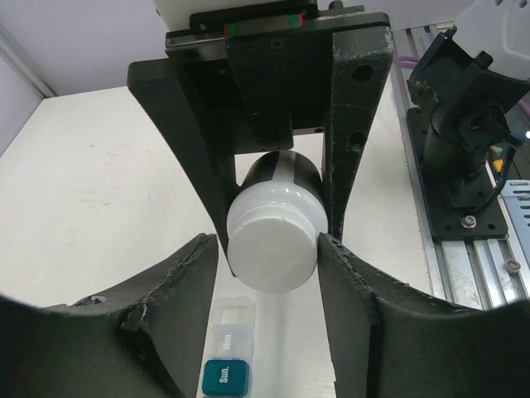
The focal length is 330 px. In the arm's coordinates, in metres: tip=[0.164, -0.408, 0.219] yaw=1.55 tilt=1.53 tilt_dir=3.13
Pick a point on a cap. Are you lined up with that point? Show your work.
Cap: pixel (272, 259)
Spot straight below the gripper: (265, 241)
Offset right in the picture ≈ 0.003 m
Offset up in the picture ≈ -0.009 m
Picture right, in the arm's axes = (cos(yaw), sin(yaw)) = (cos(1.55), sin(1.55)) = (0.021, 1.000)
Picture up, in the arm's axes = (-sin(yaw), cos(yaw)) = (-1.000, 0.021)
Move = offset right × picture right + offset up × picture up = 0.003 × (0.021, 1.000) + (-0.009) × (-1.000, 0.021) = (0.009, 0.003) m
Goal = tip + move = (0.164, -0.408) + (0.009, 0.003) = (0.173, -0.405) m
Distance to move = √(0.009² + 0.003²) = 0.009 m
Lined up (within 0.02 m)? 0.009 < 0.02, so yes
